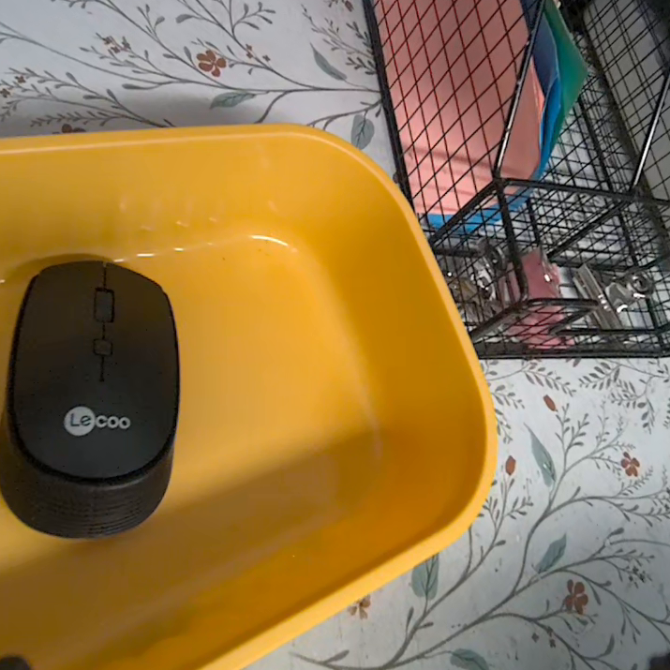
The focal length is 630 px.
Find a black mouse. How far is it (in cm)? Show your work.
Location: (85, 448)
Opposite edges: (74, 537), (108, 262)
Apparent size = √((108 - 74)² + (537 - 262)²) = 277 px
True size ≈ 9.5 cm
Depth = focal length · true size / apparent size = 630 · 9.5 / 277 = 21.6 cm
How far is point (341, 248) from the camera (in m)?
0.29
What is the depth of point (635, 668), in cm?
32.1
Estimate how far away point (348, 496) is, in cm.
27.2
